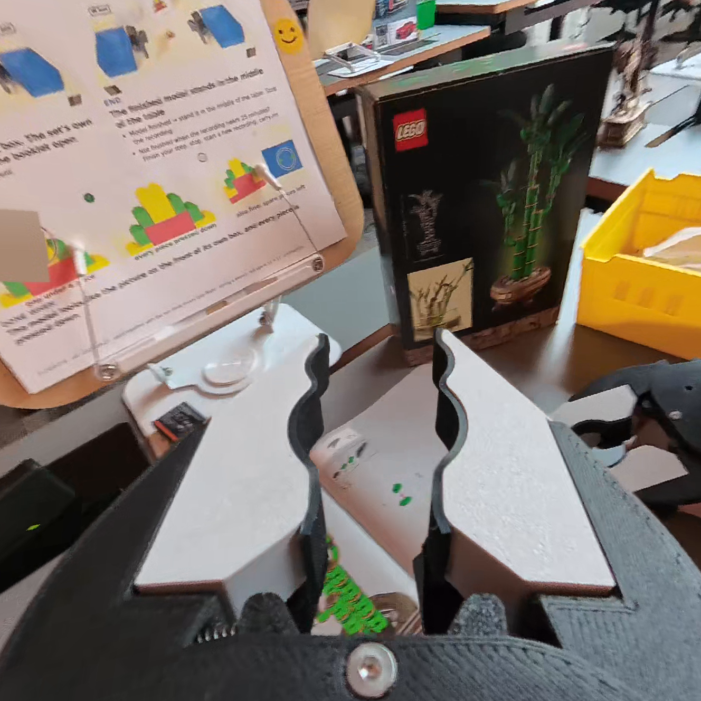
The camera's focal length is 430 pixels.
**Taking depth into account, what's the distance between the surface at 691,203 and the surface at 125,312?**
A straight line from the surface at 691,203 to the surface at 125,312 would be 61.8 centimetres long.

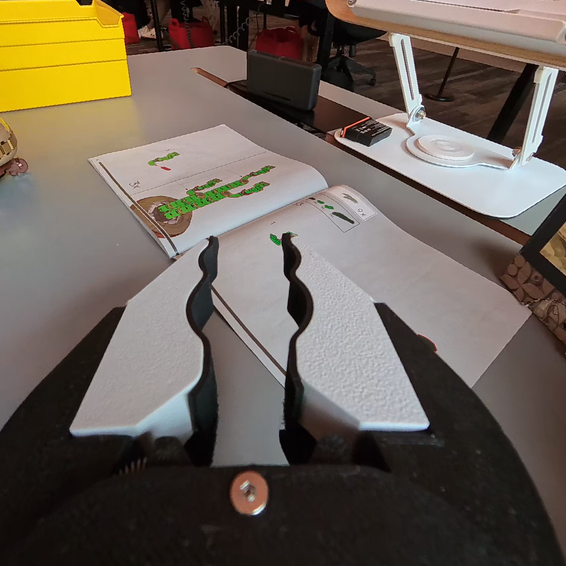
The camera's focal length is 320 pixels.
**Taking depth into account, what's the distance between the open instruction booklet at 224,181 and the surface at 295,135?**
A straight line from the open instruction booklet at 224,181 to the surface at 295,135 would be 15.6 centimetres long.

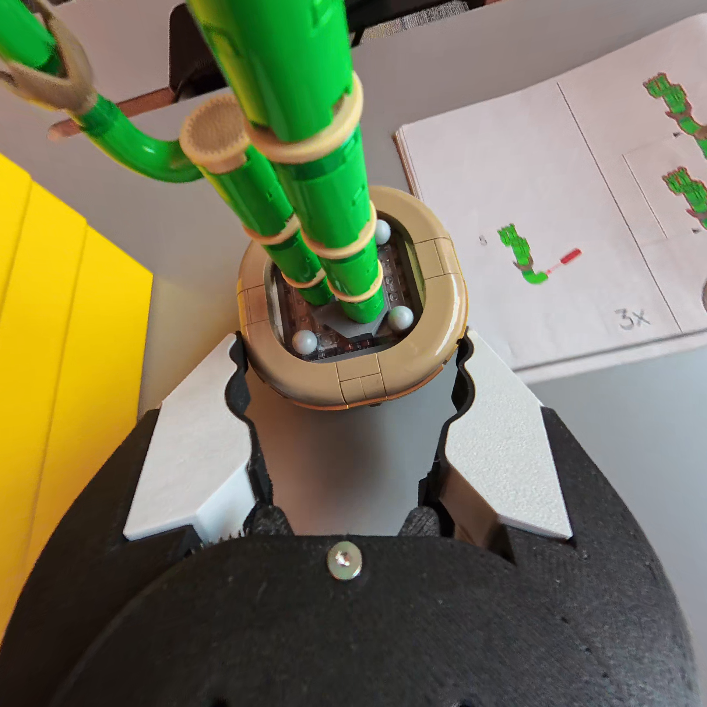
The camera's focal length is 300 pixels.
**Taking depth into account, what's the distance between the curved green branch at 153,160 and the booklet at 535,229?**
A straight line from the curved green branch at 153,160 to the booklet at 535,229 would be 18.0 centimetres long.

